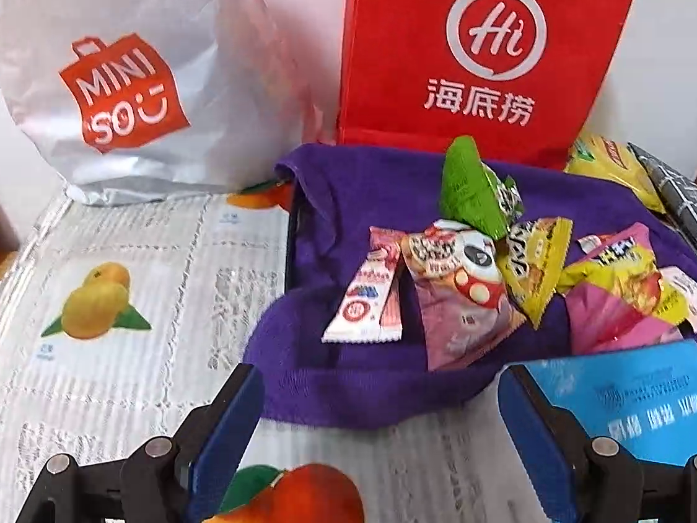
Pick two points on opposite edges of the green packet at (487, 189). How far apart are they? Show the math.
Real span ≈ 5.4 cm
Edge pixels: (443, 171), (522, 204)
Span in the image = √((522 − 443)² + (204 − 171)²) = 86 px
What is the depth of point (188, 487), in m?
0.06
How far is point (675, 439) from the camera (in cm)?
13.1
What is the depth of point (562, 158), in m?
0.33
